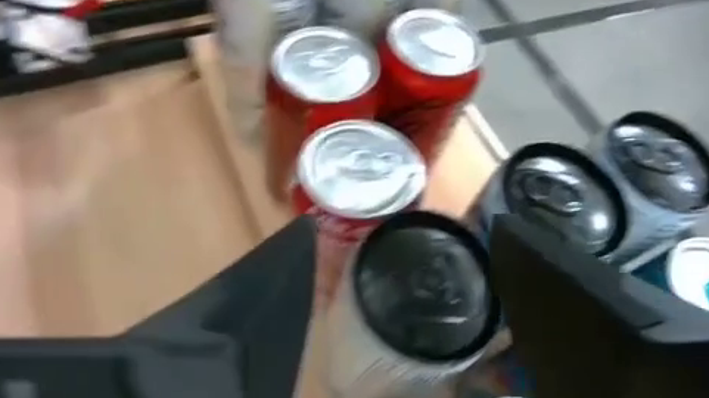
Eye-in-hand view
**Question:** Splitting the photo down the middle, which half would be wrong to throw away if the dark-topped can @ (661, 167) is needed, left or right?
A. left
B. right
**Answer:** B.

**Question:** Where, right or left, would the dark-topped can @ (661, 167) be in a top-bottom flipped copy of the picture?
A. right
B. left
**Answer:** A.

